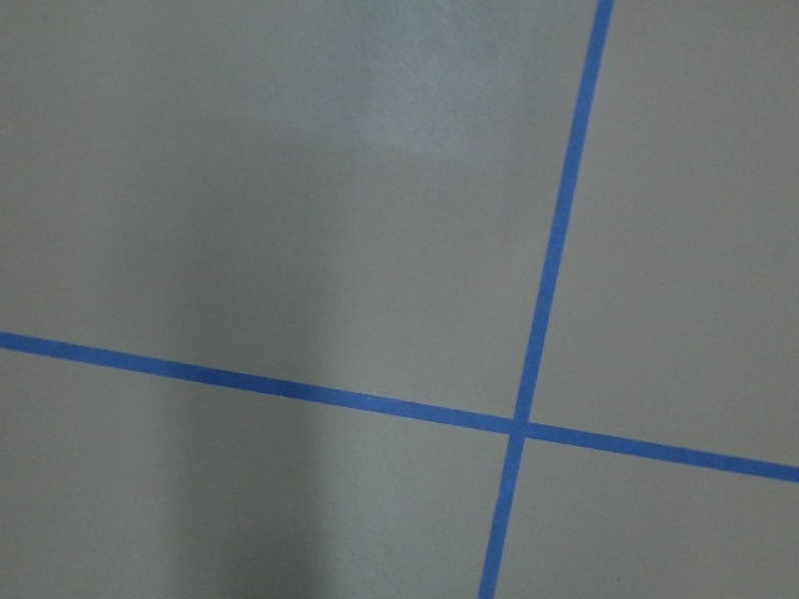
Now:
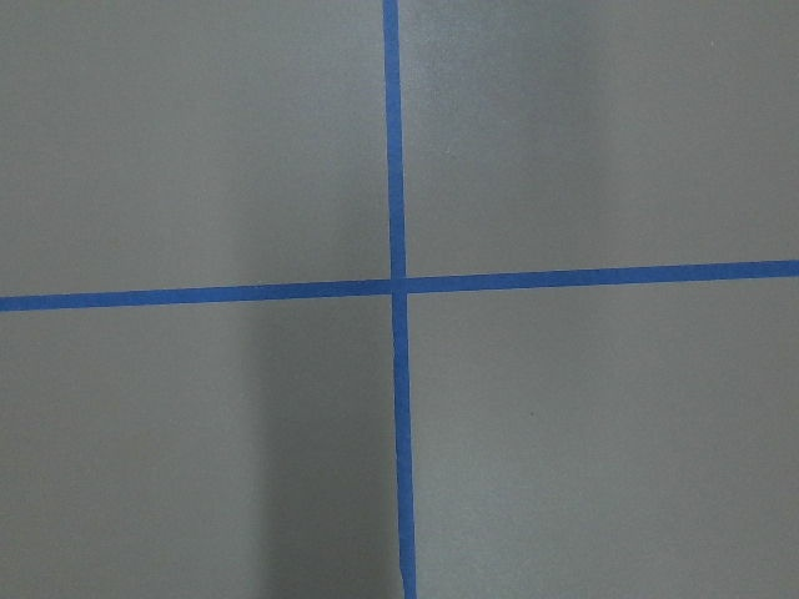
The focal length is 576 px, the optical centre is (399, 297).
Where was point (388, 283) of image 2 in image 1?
[510, 423]
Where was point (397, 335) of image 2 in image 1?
[506, 477]
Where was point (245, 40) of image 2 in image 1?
[411, 123]
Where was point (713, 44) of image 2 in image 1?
out of view
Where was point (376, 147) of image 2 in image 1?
[527, 279]
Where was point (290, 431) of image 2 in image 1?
[373, 554]
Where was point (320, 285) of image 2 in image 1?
[437, 409]
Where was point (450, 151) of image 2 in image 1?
[600, 302]
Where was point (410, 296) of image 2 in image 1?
[527, 440]
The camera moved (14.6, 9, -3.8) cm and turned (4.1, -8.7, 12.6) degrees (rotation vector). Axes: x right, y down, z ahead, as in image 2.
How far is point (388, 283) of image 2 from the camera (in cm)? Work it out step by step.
Match in image 1: (510, 423)
Lens distortion: small
With the camera's turn undone = (510, 423) rotated by (-4.1, 8.7, -12.6) degrees = (638, 434)
Parallax in x = 638 − 388 = 250 px
Pixels from centre = 638 − 399 = 239 px
Depth = (focal length × move right − pixels from centre × move ahead) ÷ parallax = (576 × 14.6 − 239 × (-3.8)) ÷ 250 = (8409.6 − (-908.2)) ÷ 250 = 9317.8 ÷ 250 = 37.3 cm
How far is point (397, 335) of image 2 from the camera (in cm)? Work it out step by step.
Match in image 1: (506, 477)
Lens distortion: small
With the camera's turn undone = (506, 477) rotated by (-4.1, 8.7, -12.6) degrees = (648, 493)
Parallax in x = 648 − 397 = 251 px
Pixels from centre = 648 − 399 = 249 px
Depth = (focal length × move right − pixels from centre × move ahead) ÷ parallax = (576 × 14.6 − 249 × (-3.8)) ÷ 251 = (8409.6 − (-946.2)) ÷ 251 = 9355.8 ÷ 251 = 37.3 cm
